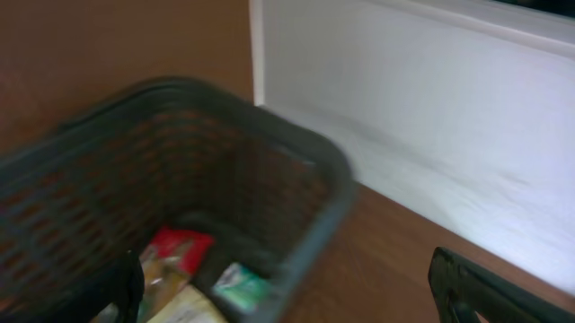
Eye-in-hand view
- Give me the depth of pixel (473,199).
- Around 54.0 centimeters.
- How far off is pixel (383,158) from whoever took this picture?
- That's 61.3 centimeters.
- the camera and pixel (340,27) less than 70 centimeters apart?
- yes
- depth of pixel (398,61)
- Close to 49.6 centimeters.
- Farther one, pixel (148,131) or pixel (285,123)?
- It's pixel (148,131).
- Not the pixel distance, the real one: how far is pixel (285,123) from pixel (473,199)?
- Around 42.5 centimeters, point to point.
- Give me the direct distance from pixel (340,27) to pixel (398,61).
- Around 12.3 centimeters.
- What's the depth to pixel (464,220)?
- 57.4 centimeters or so.
